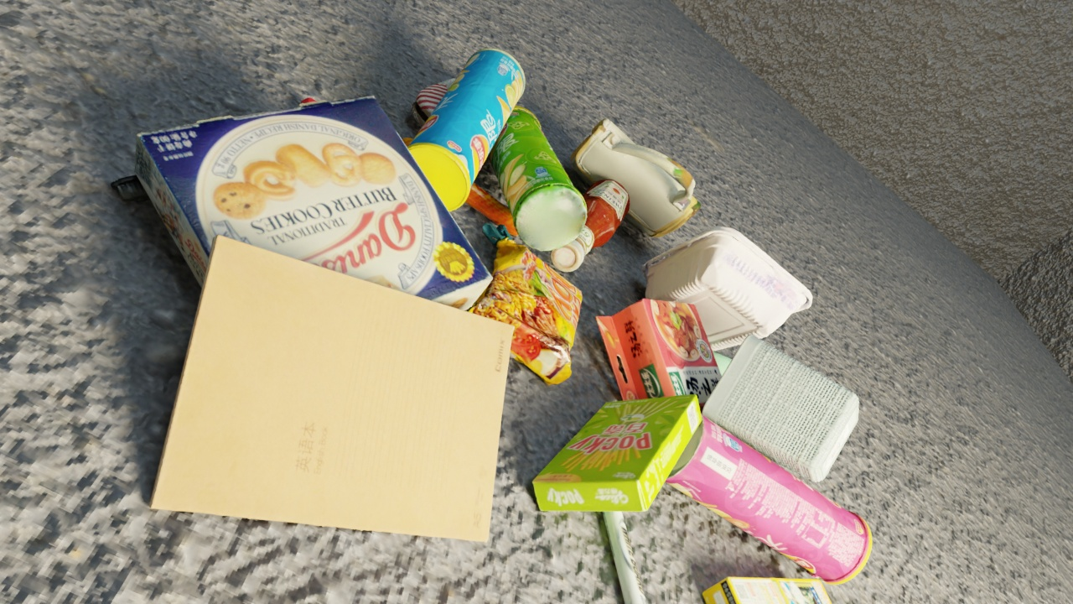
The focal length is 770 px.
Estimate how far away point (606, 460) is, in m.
0.593
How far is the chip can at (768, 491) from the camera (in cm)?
70.0
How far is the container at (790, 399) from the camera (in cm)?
71.1
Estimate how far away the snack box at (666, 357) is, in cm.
76.1
